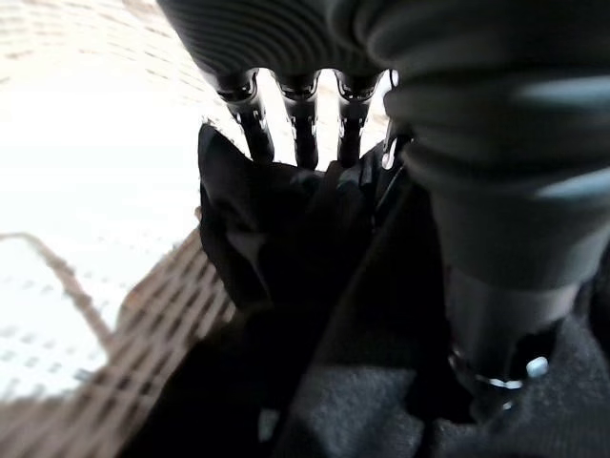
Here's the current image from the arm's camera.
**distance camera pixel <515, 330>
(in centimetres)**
7.2 cm.

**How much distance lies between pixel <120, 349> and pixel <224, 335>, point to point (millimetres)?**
40 mm.

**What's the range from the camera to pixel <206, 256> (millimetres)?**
157 mm.

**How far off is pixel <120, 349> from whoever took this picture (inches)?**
4.6 in.

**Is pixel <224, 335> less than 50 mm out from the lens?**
No.

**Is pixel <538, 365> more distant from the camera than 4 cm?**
Yes.

